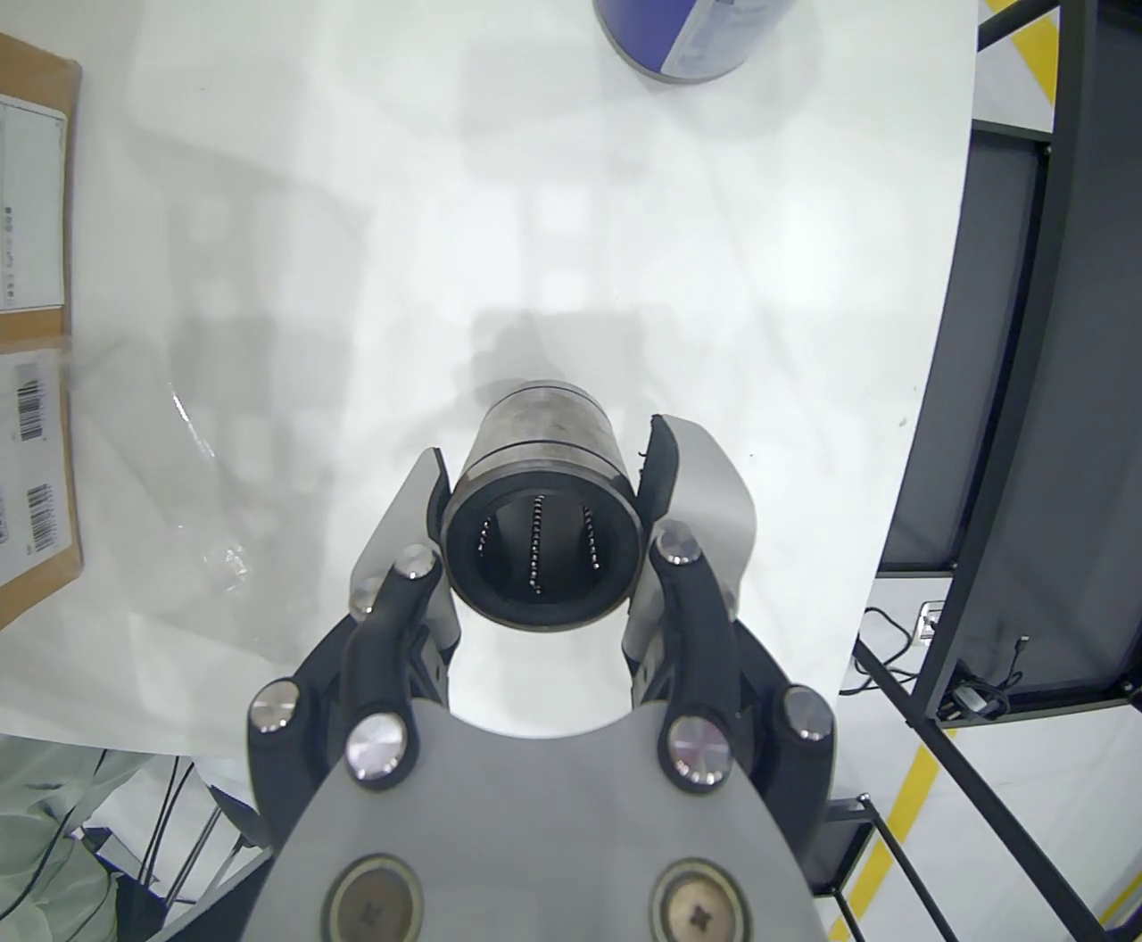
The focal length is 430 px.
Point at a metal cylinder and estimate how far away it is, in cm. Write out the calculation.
Location: (541, 541)
Opposite edges: (443, 531), (631, 486)
Apparent span = sqrt((631 - 443)^2 + (531 - 486)^2) = 193 px
Actual span ≈ 4.6 cm
Depth = focal length * actual span / apparent span = 430 * 4.6 / 193 = 10.2 cm
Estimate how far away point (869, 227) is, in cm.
16.0
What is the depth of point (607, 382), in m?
0.179
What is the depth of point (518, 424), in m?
0.116
